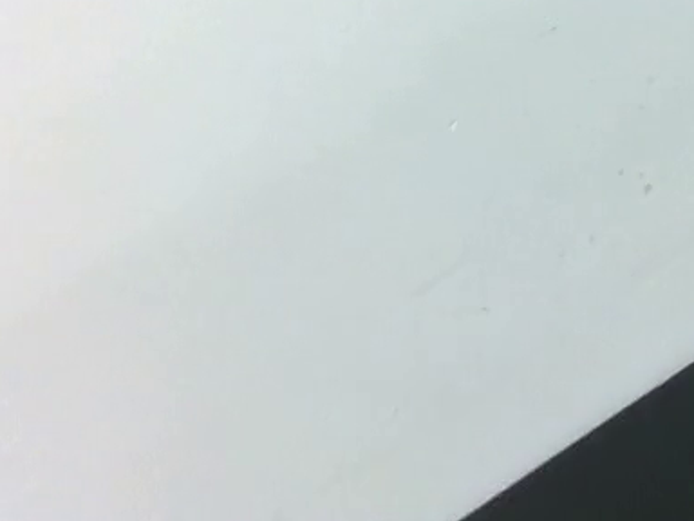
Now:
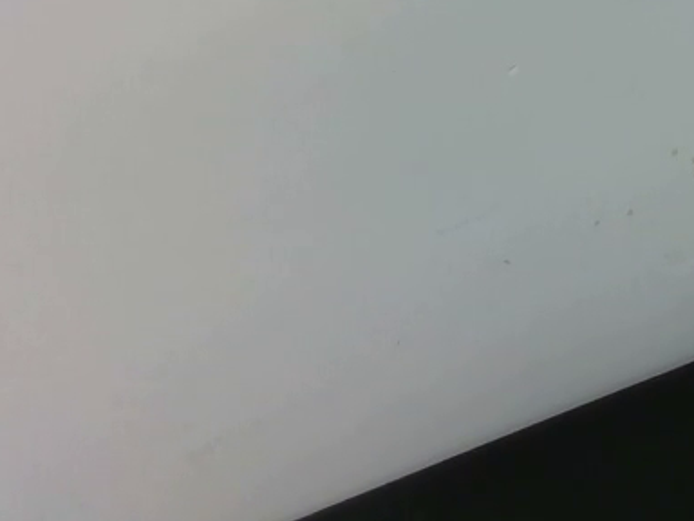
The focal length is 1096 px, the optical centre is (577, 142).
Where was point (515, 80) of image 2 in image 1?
[457, 134]
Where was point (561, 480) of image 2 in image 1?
[579, 510]
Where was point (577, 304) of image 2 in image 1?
[560, 337]
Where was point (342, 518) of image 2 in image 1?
out of view
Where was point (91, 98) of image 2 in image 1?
[56, 233]
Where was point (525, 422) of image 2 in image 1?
[533, 463]
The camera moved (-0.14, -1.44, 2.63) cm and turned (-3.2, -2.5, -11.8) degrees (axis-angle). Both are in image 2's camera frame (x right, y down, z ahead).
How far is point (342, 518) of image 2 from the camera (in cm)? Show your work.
Match in image 1: out of view, so can't triangulate
Depth: about 60.7 cm
